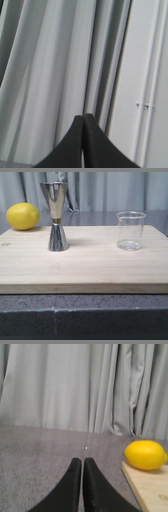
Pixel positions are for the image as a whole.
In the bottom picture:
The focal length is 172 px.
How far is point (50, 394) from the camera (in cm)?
71.9
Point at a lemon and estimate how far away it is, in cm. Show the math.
Pixel: (146, 454)
Edges: (131, 465), (160, 444)
Size in pixels = √((160 − 131)² + (465 − 444)²) = 36 px
Actual size ≈ 7.5 cm
Depth = focal length × actual size ÷ size in pixels = 172 × 7.5 ÷ 36 = 35.8 cm
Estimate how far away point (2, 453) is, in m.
0.431
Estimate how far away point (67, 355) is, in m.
0.680
